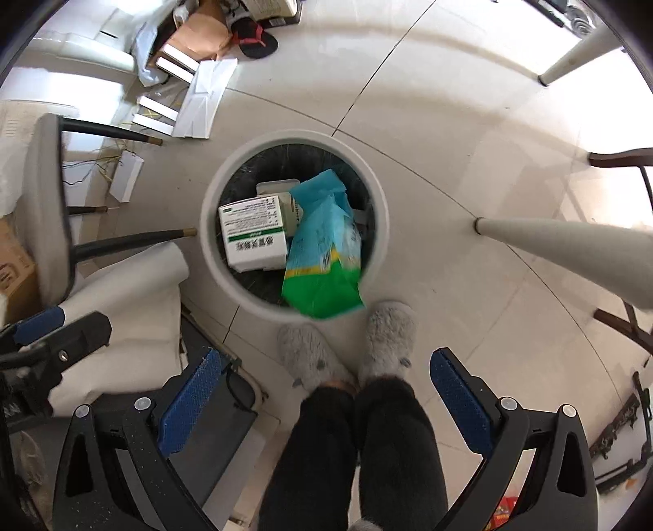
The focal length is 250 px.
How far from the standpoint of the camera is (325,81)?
0.479 m

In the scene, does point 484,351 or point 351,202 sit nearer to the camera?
point 351,202

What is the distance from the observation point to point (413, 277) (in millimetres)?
552

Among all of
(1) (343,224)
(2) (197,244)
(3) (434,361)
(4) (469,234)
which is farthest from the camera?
(2) (197,244)

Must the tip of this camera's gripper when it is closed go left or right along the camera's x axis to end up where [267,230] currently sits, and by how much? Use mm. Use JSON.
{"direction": "left", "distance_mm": 69}

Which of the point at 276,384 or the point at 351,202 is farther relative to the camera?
the point at 276,384

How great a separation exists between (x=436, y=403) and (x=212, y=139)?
954mm

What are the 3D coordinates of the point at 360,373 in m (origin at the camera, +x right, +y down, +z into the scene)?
(0.082, 0.220, 0.545)

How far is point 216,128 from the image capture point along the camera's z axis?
0.545m

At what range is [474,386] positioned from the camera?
0.252ft

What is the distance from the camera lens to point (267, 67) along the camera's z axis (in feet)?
1.598

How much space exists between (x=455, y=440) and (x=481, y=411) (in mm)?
849

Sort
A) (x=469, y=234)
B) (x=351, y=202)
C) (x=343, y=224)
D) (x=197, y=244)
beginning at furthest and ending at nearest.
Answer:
(x=197, y=244) > (x=469, y=234) > (x=351, y=202) > (x=343, y=224)

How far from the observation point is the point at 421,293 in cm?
55.7

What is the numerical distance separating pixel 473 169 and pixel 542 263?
0.310 m

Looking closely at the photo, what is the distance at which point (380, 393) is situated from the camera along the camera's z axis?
0.455 m

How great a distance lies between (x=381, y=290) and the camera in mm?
570

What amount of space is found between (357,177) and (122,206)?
82.8 centimetres

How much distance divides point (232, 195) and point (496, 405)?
37.0cm

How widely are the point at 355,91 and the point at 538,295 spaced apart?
69.7cm

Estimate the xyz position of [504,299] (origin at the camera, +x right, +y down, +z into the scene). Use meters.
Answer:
(0.456, 0.056, 0.522)

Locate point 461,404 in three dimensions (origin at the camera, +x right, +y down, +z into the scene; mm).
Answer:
(53, 49, 78)

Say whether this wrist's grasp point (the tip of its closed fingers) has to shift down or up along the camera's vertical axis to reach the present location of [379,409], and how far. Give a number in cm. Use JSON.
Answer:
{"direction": "down", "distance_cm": 20.7}

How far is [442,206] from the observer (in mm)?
506

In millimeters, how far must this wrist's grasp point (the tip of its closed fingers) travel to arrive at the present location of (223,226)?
227

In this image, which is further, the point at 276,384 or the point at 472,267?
the point at 276,384

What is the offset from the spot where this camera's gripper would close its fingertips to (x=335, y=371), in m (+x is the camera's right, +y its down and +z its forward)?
(0.025, 0.179, 0.423)
